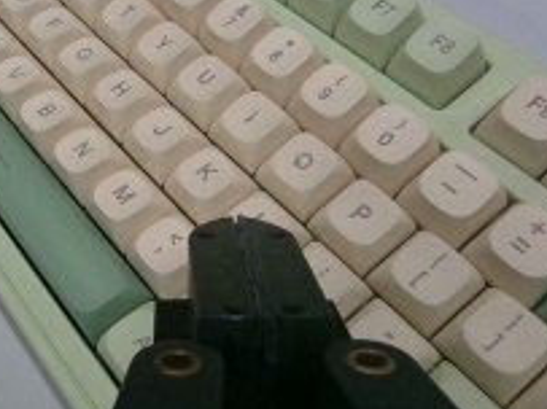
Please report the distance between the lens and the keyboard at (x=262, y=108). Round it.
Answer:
6 in
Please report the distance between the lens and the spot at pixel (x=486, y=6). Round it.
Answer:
8 in
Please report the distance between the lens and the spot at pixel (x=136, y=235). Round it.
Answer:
5 in
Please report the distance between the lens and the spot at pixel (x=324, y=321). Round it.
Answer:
3 in
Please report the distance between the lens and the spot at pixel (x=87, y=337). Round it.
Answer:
5 in
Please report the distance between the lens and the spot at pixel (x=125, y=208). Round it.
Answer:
5 in
